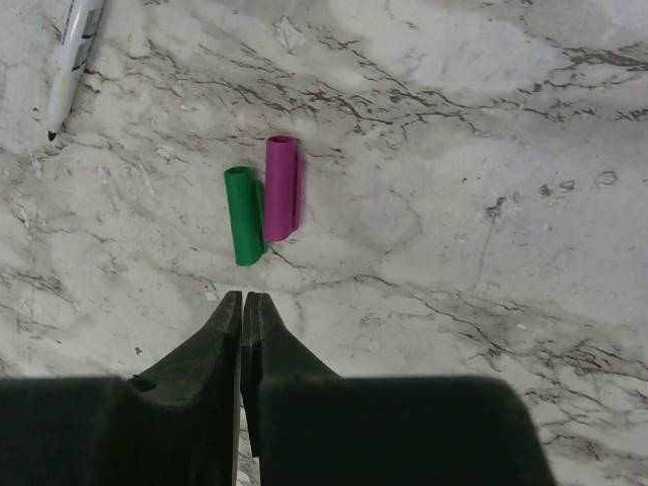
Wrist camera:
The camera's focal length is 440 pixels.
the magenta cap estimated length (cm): 4.2
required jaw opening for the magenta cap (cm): 1.4
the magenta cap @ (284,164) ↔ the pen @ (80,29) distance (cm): 8.8
